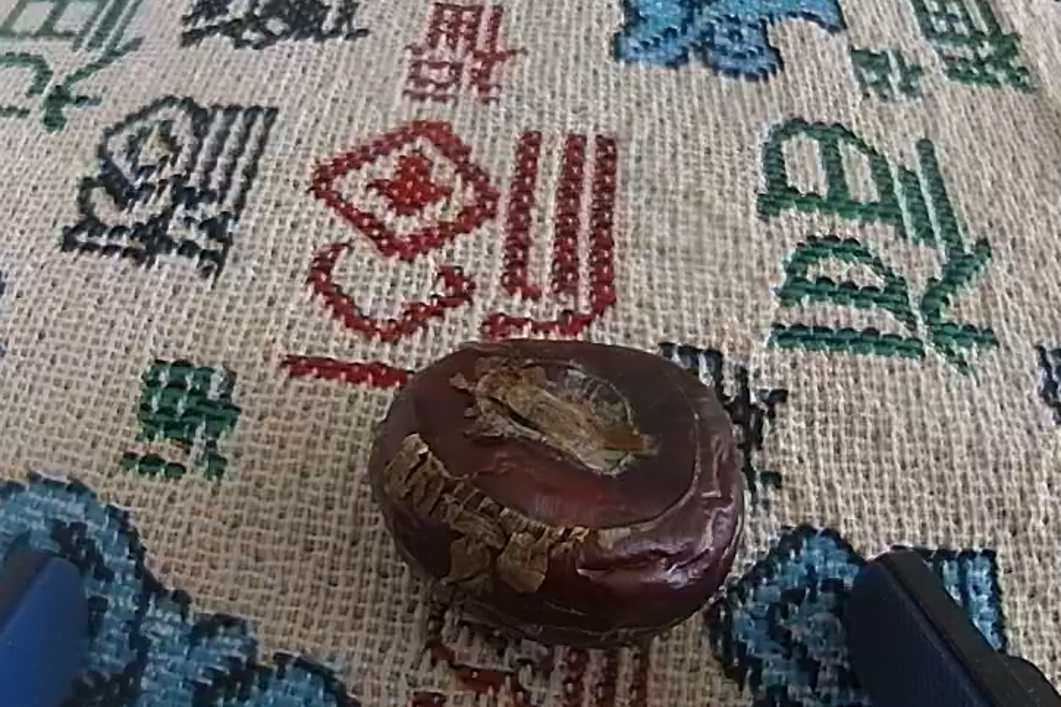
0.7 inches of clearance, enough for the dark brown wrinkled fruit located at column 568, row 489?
no
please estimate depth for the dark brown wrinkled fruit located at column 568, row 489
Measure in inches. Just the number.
3.7
